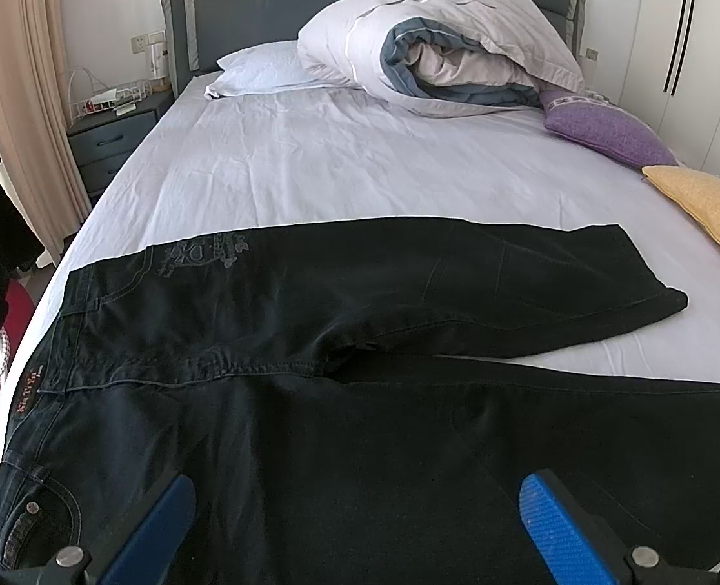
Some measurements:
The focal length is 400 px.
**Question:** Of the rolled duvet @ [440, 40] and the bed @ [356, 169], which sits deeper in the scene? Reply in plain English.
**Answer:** The rolled duvet is the farther one.

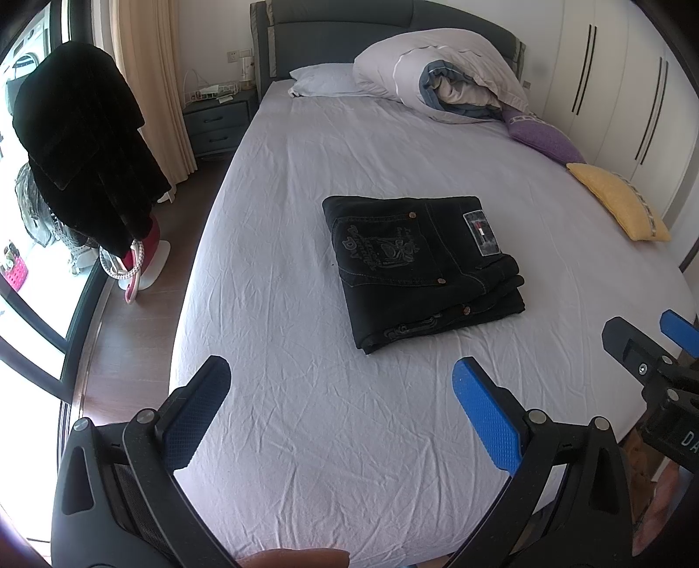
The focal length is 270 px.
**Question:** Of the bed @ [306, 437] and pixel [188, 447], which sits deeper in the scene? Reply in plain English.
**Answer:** The bed @ [306, 437] is the farther one.

